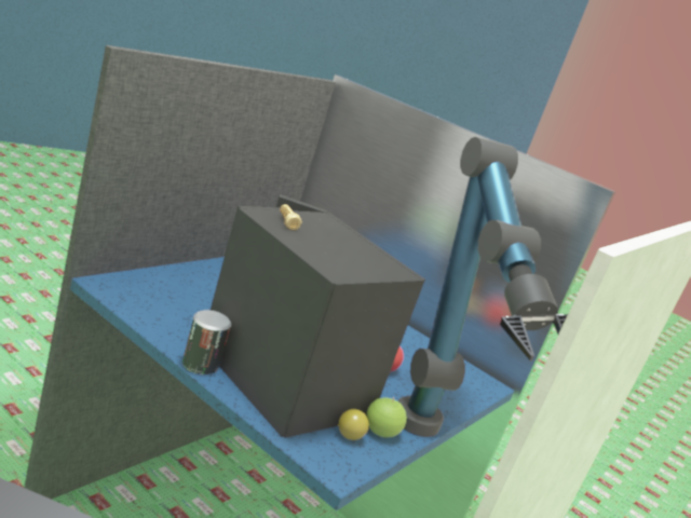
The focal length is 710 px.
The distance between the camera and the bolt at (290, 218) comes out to 1.36m.
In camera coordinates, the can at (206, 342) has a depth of 1.38m.
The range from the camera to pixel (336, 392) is 1.33m.
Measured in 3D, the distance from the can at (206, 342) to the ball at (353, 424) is 0.32m.
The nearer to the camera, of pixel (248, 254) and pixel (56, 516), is pixel (56, 516).
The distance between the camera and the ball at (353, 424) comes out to 1.33m.
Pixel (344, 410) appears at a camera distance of 1.38m.
